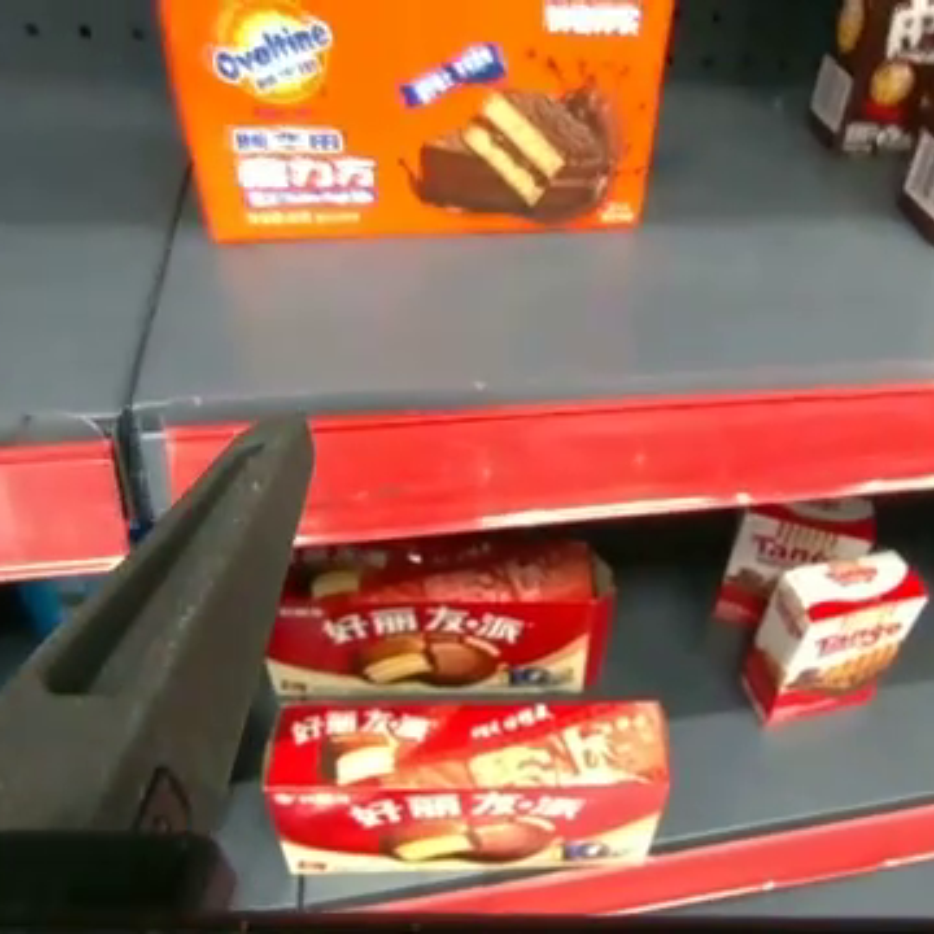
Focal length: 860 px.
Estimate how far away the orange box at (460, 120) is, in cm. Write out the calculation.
Real span ≈ 16.0 cm
Edge pixels: (182, 120), (655, 120)
Apparent span = 655 - 182 = 473 px
Distance from the camera = focal length * real span / apparent span = 860 * 16.0 / 473 = 29.1 cm
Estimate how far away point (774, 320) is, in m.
0.304
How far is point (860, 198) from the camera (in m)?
0.384
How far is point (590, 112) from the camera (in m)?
0.302
